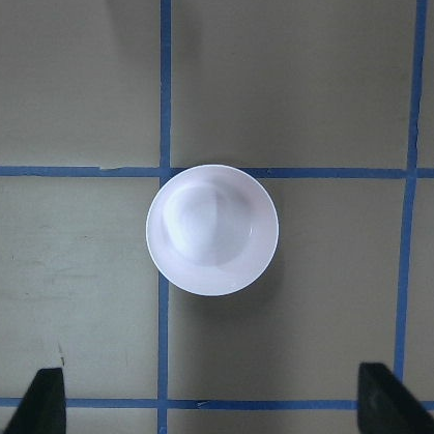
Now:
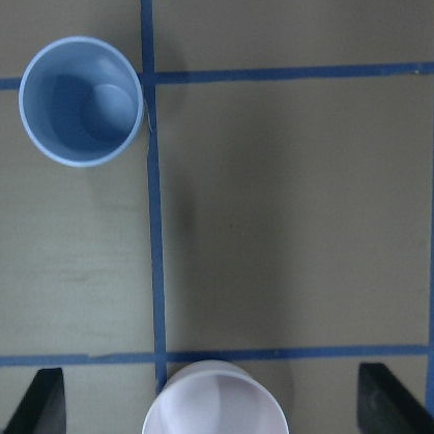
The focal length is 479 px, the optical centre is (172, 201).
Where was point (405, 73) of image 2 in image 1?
out of view
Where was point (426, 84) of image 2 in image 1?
out of view
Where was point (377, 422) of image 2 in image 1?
on the gripper
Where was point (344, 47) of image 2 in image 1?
out of view
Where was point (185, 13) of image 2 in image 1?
out of view
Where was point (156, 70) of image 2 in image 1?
out of view
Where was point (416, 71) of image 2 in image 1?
out of view
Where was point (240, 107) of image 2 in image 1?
out of view
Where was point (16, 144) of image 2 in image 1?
out of view
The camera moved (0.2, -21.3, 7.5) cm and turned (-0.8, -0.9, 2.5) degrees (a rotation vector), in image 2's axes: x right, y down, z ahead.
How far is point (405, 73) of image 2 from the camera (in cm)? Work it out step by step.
In image 1: out of view, so can't triangulate
Depth by eye ≈ 36.0 cm
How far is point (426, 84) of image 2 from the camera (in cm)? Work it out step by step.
In image 1: out of view, so can't triangulate
Depth by eye ≈ 36.0 cm
